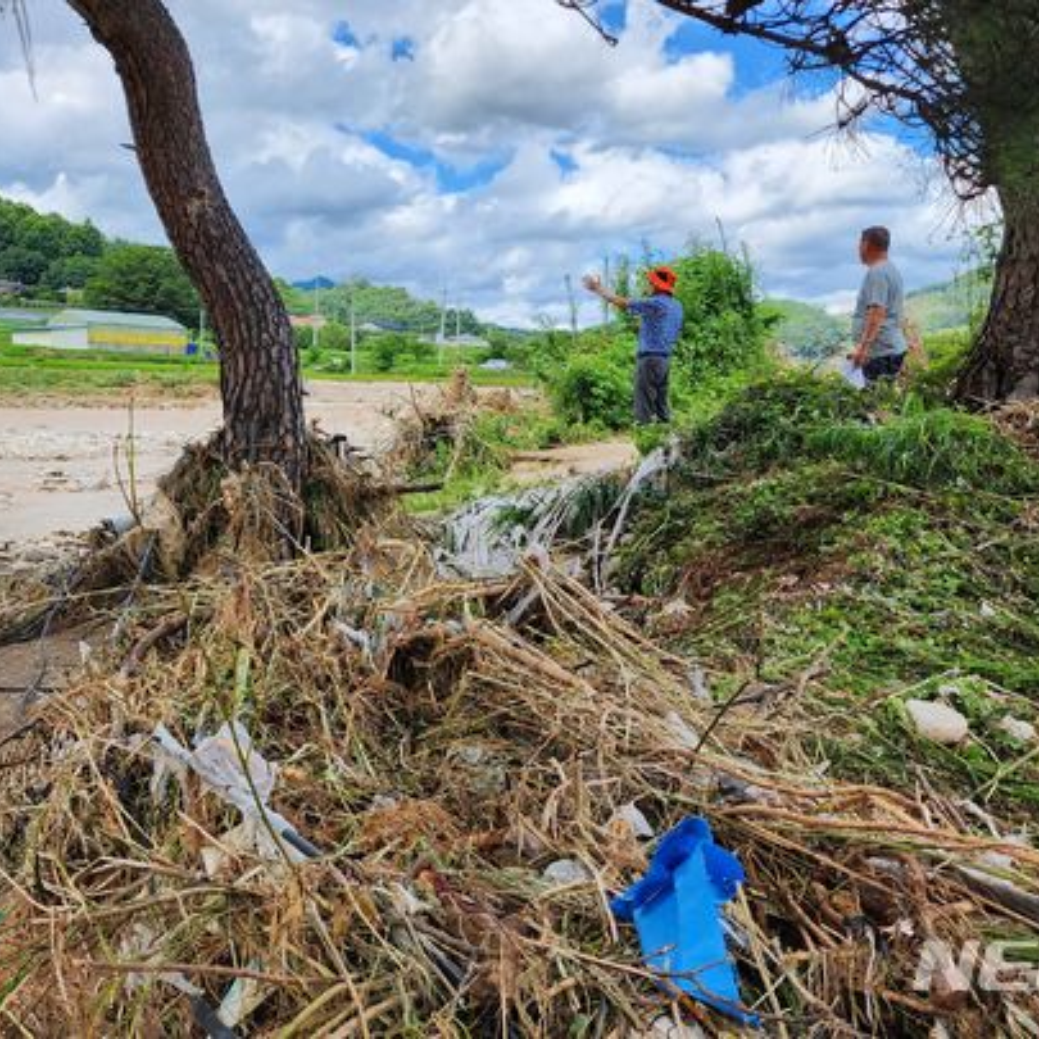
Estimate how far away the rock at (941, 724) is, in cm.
246.5
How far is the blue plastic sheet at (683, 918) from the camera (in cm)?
159.7
